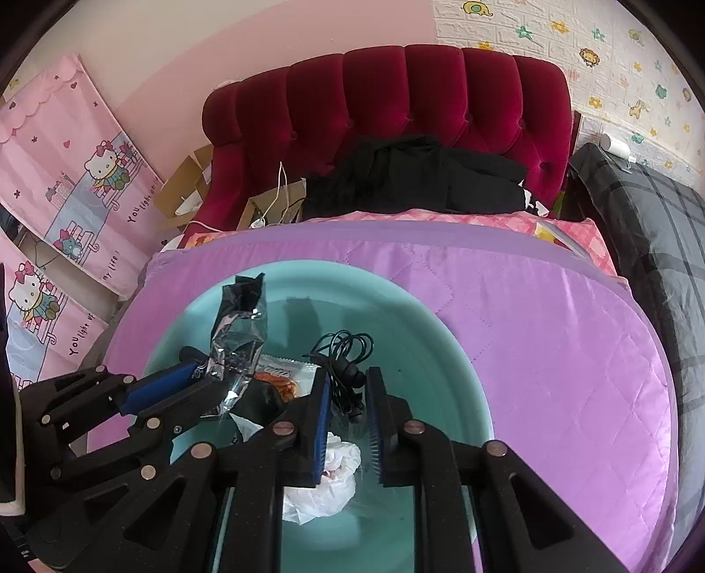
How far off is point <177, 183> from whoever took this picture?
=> Maybe 92.8 cm.
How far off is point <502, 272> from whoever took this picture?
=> Maybe 25.2 cm.
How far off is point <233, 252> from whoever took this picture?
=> Maybe 34.9 cm.
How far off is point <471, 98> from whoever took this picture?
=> Maybe 54.4 cm.
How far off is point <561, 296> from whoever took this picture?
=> Maybe 22.0 cm.
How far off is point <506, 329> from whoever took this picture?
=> Maybe 22.6 cm.
